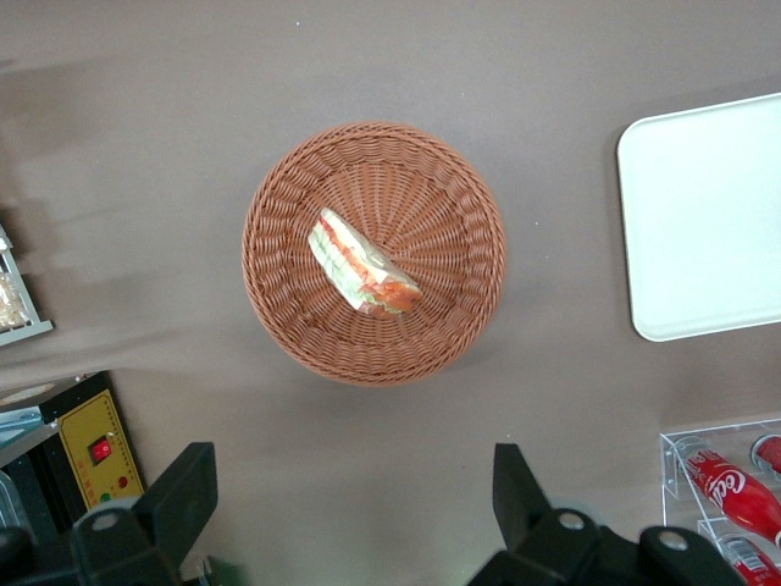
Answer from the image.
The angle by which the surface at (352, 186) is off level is 5 degrees.
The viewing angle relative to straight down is 10 degrees.
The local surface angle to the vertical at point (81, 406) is 1 degree.
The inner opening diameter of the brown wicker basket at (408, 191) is 27.5 cm.
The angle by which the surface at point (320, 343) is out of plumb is 35 degrees.
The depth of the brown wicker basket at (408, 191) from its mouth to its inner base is 4.8 cm.
